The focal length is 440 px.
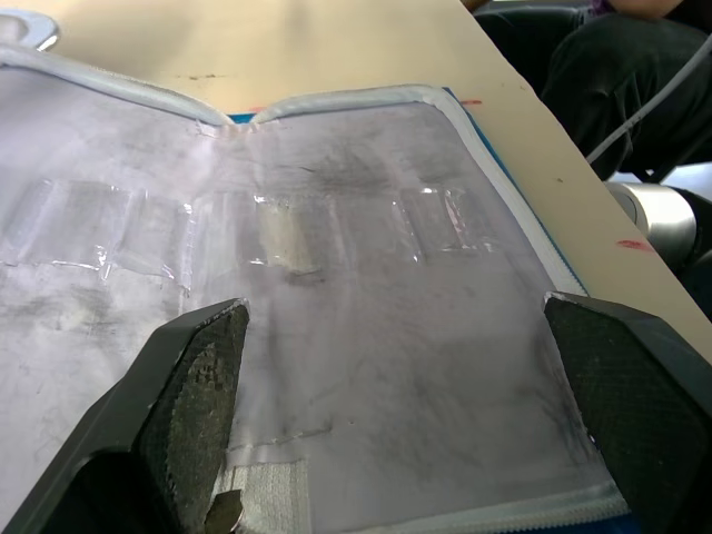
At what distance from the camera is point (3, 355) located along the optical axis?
0.09m

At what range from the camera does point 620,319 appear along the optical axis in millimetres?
73

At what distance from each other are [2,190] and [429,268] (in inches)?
4.64

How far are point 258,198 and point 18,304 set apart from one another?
0.212ft

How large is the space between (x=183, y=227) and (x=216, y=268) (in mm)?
18

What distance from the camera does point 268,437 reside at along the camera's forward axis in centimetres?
8.8

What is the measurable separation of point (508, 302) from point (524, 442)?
0.03 meters

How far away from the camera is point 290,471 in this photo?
0.274 feet

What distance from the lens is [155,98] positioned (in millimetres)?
155

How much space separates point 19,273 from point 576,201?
0.16m

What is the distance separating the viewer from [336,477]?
0.08 metres

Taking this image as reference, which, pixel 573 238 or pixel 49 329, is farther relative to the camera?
pixel 573 238

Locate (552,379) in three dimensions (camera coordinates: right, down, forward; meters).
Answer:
(0.042, 0.025, 0.093)

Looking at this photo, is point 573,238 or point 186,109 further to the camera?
point 186,109

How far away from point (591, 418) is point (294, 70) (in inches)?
7.51

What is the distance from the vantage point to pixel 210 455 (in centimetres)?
7.3

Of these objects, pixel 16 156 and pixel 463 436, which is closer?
pixel 463 436

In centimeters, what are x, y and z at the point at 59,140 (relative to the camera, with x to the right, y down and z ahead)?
(-9.3, -3.9, 13.4)

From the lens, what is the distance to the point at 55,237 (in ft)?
0.37

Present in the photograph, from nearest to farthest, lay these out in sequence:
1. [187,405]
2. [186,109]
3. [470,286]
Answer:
1. [187,405]
2. [470,286]
3. [186,109]

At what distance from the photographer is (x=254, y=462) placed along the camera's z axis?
3.34 inches

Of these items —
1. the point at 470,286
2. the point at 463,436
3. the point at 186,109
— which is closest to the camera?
the point at 463,436

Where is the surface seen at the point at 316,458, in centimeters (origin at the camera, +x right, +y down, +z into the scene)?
(-0.8, 3.8, 8.5)
